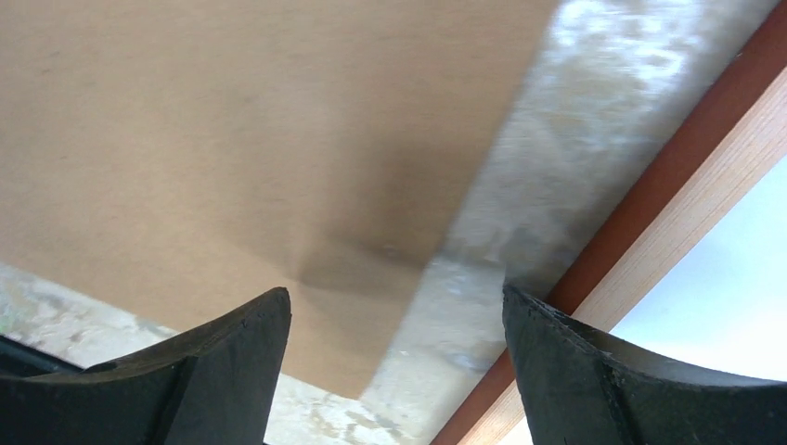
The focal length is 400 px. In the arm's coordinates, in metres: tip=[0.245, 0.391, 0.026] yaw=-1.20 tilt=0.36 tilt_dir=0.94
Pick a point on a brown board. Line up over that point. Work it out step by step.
Brown board: at (247, 139)
Where the gripper would land: (401, 282)
Error right in the picture ≈ -0.052 m
Error up in the picture ≈ 0.054 m
Picture right, in the arm's axes = (cos(yaw), sin(yaw)) = (cos(-1.20), sin(-1.20)) = (0.362, -0.932)
Picture up, in the arm's axes = (-sin(yaw), cos(yaw)) = (0.932, 0.362)
Move = error right * picture right + error up * picture up = -0.052 * (0.362, -0.932) + 0.054 * (0.932, 0.362) = (0.032, 0.068) m
New position = tip + move = (0.245, 0.391) + (0.032, 0.068) = (0.277, 0.459) m
Length of the move = sqrt(0.032^2 + 0.068^2) = 0.075 m
Already lined up (within 0.02 m)? 0.075 >= 0.02, so no
